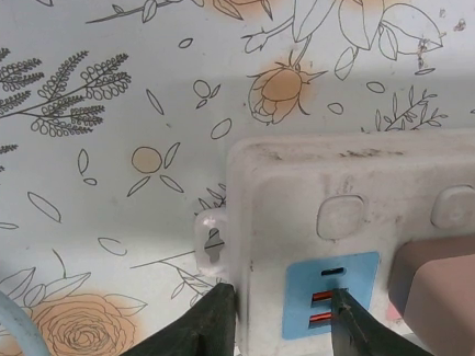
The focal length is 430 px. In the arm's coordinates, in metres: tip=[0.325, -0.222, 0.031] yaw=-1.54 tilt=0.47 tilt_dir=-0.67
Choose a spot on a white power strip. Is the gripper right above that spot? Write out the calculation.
White power strip: at (407, 185)
Going straight down, the gripper lands at: (281, 294)
Error right in the picture: about 0.039 m
Error up in the picture: about 0.039 m
Picture right, in the arm's axes = (cos(yaw), sin(yaw)) = (cos(-1.54), sin(-1.54)) = (0.031, -1.000)
Picture up, in the arm's axes = (-sin(yaw), cos(yaw)) = (1.000, 0.031)
Move = error right * picture right + error up * picture up = 0.039 * (0.031, -1.000) + 0.039 * (1.000, 0.031) = (0.040, -0.038) m
New position = tip + move = (0.325, -0.222) + (0.040, -0.038) = (0.365, -0.260) m
Distance to move = sqrt(0.040^2 + (-0.038)^2) = 0.055 m
Lined up (within 0.02 m)? 0.055 >= 0.02, so no
